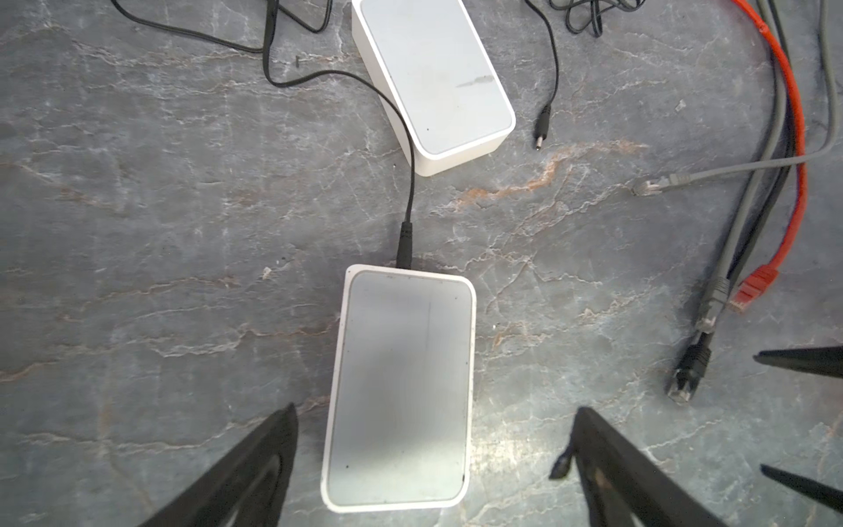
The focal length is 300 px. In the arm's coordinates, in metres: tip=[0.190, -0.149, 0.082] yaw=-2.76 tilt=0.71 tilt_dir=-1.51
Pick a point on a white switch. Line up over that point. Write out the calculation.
White switch: pixel (401, 388)
Going straight down, the gripper lands at: (395, 394)
Error right in the picture ≈ 0.002 m
Error up in the picture ≈ 0.002 m
Picture right, in the arm's axes = (cos(yaw), sin(yaw)) = (cos(-2.76), sin(-2.76)) = (-0.928, -0.372)
Picture up, in the arm's axes = (-sin(yaw), cos(yaw)) = (0.372, -0.928)
Move = error right × picture right + error up × picture up = 0.002 × (-0.928, -0.372) + 0.002 × (0.372, -0.928) = (-0.001, -0.003) m
New position = tip + move = (0.190, -0.149) + (-0.001, -0.003) = (0.189, -0.152) m
Length of the move = √((-0.001)² + (-0.003)²) = 0.003 m
Lined up before moving (within 0.02 m)? 0.003 < 0.02, so yes
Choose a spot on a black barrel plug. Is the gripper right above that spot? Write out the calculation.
Black barrel plug: pixel (405, 242)
Going straight down, the gripper lands at: (395, 394)
Error right in the picture ≈ 0.005 m
Error up in the picture ≈ 0.072 m
Picture right, in the arm's axes = (cos(yaw), sin(yaw)) = (cos(-2.76), sin(-2.76)) = (-0.928, -0.372)
Picture up, in the arm's axes = (-sin(yaw), cos(yaw)) = (0.372, -0.928)
Move = error right × picture right + error up × picture up = 0.005 × (-0.928, -0.372) + 0.072 × (0.372, -0.928) = (0.022, -0.069) m
New position = tip + move = (0.190, -0.149) + (0.022, -0.069) = (0.212, -0.218) m
Length of the move = √(0.022² + (-0.069)²) = 0.072 m
Lined up (within 0.02 m)? 0.072 ≥ 0.02, so no
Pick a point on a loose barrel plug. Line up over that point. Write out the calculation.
Loose barrel plug: pixel (541, 131)
Going straight down, the gripper lands at: (395, 394)
Error right in the picture ≈ 0.103 m
Error up in the picture ≈ 0.155 m
Picture right, in the arm's axes = (cos(yaw), sin(yaw)) = (cos(-2.76), sin(-2.76)) = (-0.928, -0.372)
Picture up, in the arm's axes = (-sin(yaw), cos(yaw)) = (0.372, -0.928)
Move = error right × picture right + error up × picture up = 0.103 × (-0.928, -0.372) + 0.155 × (0.372, -0.928) = (-0.038, -0.182) m
New position = tip + move = (0.190, -0.149) + (-0.038, -0.182) = (0.152, -0.331) m
Length of the move = √((-0.038)² + (-0.182)²) = 0.186 m
Lined up before moving (within 0.02 m)? 0.186 ≥ 0.02, so no
